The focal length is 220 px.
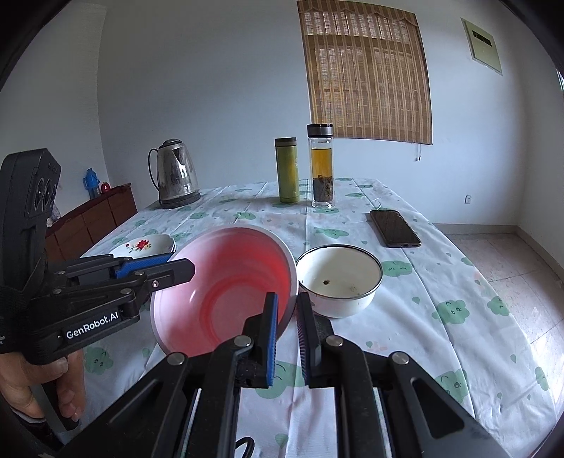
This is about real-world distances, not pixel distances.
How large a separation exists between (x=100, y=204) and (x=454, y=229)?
3.824m

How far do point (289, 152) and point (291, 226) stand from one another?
22.6 cm

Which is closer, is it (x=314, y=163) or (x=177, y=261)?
(x=177, y=261)

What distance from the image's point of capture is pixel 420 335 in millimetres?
194

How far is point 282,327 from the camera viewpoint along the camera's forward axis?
0.118 metres

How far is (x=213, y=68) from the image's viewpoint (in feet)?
4.655

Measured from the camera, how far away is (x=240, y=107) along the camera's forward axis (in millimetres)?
1608

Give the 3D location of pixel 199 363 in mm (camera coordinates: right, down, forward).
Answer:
(-33, 47, 71)

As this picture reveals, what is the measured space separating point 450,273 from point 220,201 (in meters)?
0.661

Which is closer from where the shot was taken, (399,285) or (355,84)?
(399,285)

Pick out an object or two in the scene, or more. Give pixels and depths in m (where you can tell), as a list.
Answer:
- white enamel bowl (338, 278): 0.294 m
- steel kettle (176, 176): 0.677 m
- phone (394, 229): 0.402 m
- wooden cabinet (88, 218)

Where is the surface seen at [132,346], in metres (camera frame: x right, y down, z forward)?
(-0.193, 0.132, 0.201)

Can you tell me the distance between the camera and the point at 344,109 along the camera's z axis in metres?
1.580

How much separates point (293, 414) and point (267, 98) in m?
1.983

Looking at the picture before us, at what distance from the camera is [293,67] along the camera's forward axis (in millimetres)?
1396

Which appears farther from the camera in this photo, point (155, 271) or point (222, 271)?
point (222, 271)

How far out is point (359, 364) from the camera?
6.3cm

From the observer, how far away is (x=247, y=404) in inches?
6.00
